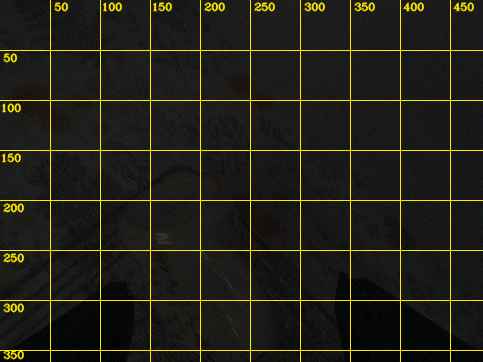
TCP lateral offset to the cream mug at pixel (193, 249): left: 1.3in
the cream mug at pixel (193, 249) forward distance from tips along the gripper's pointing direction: 4.0in
